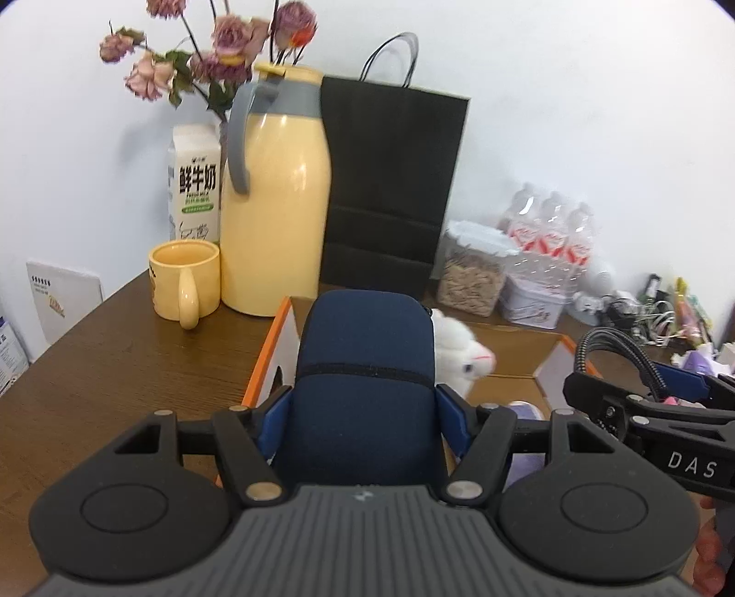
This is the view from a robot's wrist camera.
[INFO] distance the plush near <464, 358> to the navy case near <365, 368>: 114 mm
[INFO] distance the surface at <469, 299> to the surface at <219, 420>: 488 mm
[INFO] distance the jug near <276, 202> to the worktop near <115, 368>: 257 mm
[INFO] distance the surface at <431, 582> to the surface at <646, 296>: 844 mm
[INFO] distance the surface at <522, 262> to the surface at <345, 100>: 406 mm
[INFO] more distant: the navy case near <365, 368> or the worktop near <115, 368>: the worktop
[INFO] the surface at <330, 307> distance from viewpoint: 173 mm
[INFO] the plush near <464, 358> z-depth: 233 mm
